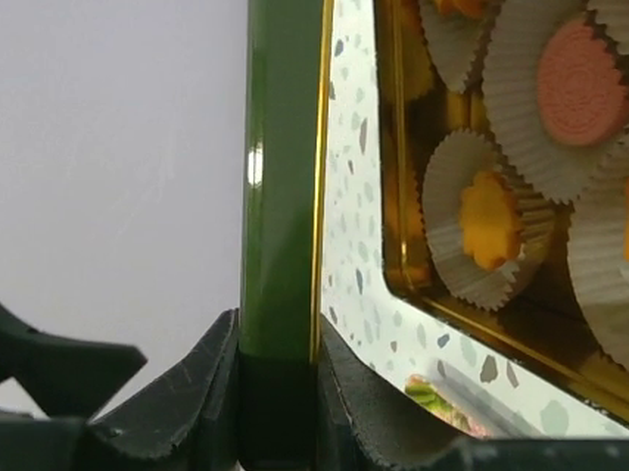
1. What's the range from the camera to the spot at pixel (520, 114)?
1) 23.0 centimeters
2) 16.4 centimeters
1
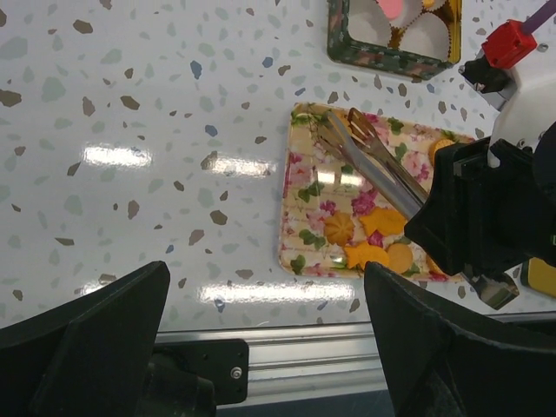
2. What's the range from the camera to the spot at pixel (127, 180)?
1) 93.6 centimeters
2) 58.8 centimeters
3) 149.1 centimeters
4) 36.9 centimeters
4
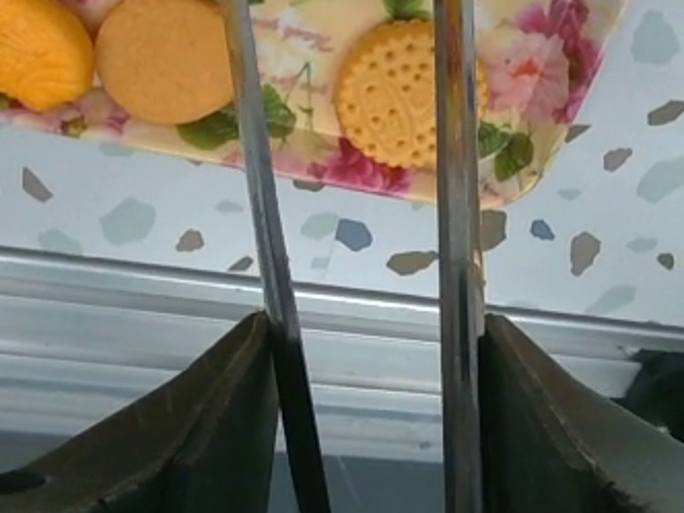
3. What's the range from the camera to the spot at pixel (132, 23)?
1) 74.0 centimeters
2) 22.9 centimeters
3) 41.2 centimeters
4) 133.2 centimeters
2
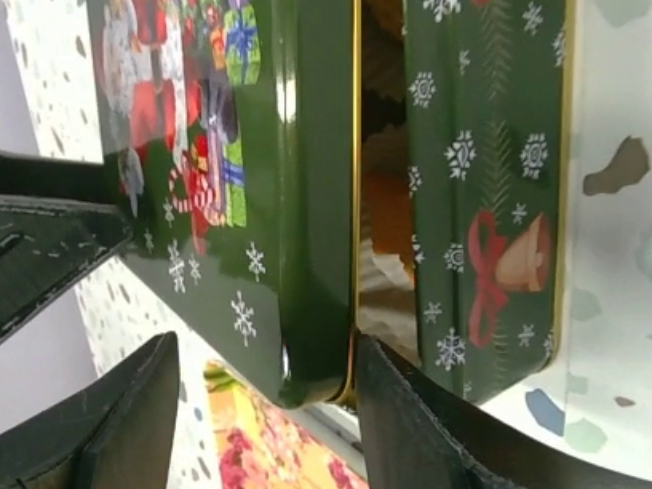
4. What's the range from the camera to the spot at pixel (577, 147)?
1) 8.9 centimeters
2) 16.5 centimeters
2
